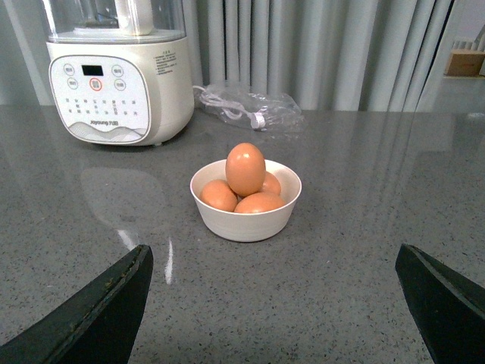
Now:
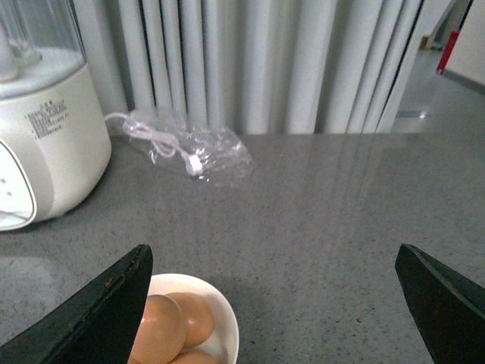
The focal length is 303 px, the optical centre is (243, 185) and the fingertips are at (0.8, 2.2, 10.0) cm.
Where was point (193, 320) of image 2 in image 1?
[267, 183]
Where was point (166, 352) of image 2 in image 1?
[252, 179]
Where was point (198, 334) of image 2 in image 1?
[270, 190]
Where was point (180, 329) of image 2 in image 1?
[262, 170]
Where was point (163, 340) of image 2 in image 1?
[251, 170]
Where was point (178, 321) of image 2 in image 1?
[261, 163]
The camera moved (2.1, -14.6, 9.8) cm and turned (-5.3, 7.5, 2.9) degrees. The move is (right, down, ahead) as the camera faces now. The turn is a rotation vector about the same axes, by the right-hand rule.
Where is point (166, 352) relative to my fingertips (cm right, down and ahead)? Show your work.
In image 1: (252, 179)
Lens distortion: small
Without the rotation = (252, 179) rotated by (5.3, -7.5, -2.9) degrees = (211, 151)
Shift in y = 151 - 352 = -201 px
Pixels from centre = 151 - 185 = -34 px
Depth = (focal length * move down - pixels from centre * move ahead) / shift = (303 * (-14.6) - (-34) * 9.8) / (-201) = (-4423.8 - (-333.2)) / (-201) = -4090.6 / (-201) = 20.4 cm
Right of the camera = (x - centre x) * depth / focal length = (166 - 243) * 20.4 / 303 = -5.2 cm
Down from the camera = (y - centre y) * depth / focal length = (352 - 185) * 20.4 / 303 = 11.2 cm
Offset = (right, down, depth) - fingertips = (-5.2, 11.2, 20.4) - (0.8, 2.2, 10.0) = (-6.0, 9.0, 10.4) cm
Between the fingers? no
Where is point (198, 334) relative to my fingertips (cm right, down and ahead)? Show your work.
In image 1: (270, 190)
Lens distortion: small
Without the rotation = (270, 190) rotated by (5.3, -7.5, -2.9) degrees = (230, 162)
Shift in y = 162 - 334 = -172 px
Pixels from centre = 162 - 185 = -23 px
Depth = (focal length * move down - pixels from centre * move ahead) / shift = (303 * (-14.6) - (-23) * 9.8) / (-172) = (-4423.8 - (-225.4)) / (-172) = -4198.4 / (-172) = 24.4 cm
Right of the camera = (x - centre x) * depth / focal length = (198 - 243) * 24.4 / 303 = -3.6 cm
Down from the camera = (y - centre y) * depth / focal length = (334 - 185) * 24.4 / 303 = 12.0 cm
Offset = (right, down, depth) - fingertips = (-3.6, 12.0, 24.4) - (0.8, 2.2, 10.0) = (-4.4, 9.8, 14.4) cm
Between the fingers? no
